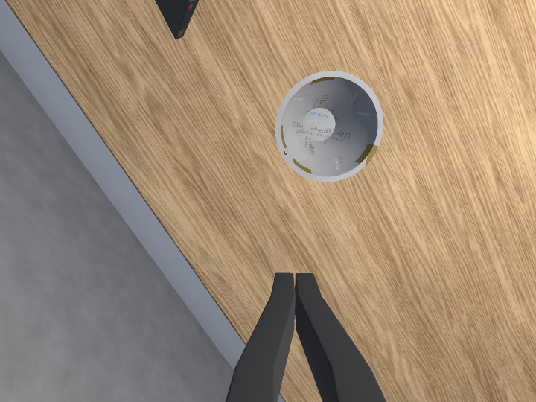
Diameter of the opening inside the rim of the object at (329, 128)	7.8 cm
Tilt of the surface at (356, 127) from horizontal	57 deg
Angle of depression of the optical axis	74 deg
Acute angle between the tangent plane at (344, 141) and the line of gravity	34 deg
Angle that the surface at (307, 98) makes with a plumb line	33 deg
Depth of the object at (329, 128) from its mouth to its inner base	4.0 cm
